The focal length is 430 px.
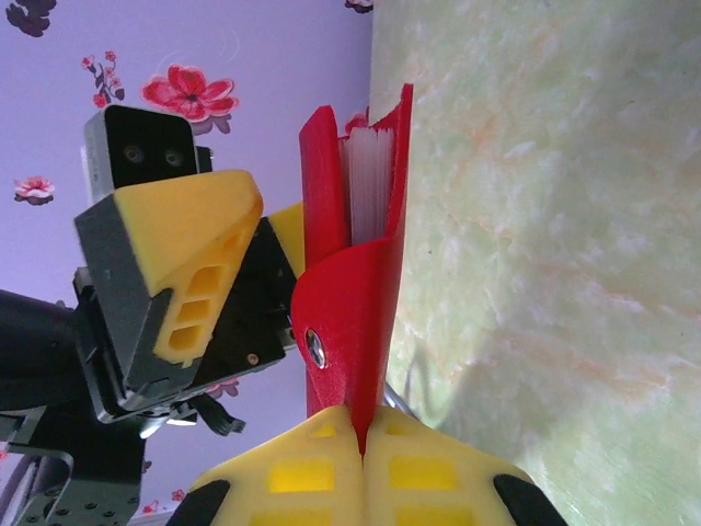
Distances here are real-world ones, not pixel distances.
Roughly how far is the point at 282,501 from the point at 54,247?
636mm

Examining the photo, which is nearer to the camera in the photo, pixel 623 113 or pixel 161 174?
pixel 161 174

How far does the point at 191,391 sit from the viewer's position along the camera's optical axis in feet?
0.553

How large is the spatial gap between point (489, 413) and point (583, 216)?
6.72 inches

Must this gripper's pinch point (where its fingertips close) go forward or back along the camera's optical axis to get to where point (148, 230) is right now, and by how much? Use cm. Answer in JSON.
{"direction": "forward", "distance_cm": 1.8}

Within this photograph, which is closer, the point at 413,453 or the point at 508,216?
the point at 413,453

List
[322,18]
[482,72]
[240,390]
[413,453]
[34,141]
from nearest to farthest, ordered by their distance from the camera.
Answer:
[413,453]
[482,72]
[34,141]
[322,18]
[240,390]

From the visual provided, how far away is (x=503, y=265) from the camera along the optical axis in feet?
1.008

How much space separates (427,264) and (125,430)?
0.287 metres

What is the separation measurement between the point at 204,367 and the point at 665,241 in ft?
0.693

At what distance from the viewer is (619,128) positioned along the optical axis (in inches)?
8.50

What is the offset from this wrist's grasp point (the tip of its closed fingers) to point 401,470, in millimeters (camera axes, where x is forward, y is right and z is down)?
(-22, 6, -2)

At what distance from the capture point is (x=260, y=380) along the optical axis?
0.689 m

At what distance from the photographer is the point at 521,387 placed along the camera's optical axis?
29.2 cm

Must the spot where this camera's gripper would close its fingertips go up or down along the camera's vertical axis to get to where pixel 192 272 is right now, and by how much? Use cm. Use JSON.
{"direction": "up", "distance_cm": 3.4}

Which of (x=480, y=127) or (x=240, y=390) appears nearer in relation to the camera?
(x=480, y=127)

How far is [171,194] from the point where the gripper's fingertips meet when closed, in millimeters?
78

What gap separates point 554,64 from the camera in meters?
0.255

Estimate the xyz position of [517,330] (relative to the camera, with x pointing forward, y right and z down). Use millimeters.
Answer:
(295, 114, 46)

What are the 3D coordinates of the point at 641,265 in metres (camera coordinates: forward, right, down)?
(0.207, 0.141, 0.001)

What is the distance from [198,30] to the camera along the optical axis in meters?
0.551

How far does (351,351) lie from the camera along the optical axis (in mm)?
87

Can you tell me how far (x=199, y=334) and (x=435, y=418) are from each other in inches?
12.84

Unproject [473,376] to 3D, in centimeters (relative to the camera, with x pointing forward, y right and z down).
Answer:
(34.7, 9.8, 9.2)

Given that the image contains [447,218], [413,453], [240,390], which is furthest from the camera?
[240,390]

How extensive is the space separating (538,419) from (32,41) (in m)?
0.663

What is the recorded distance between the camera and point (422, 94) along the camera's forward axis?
1.355 feet
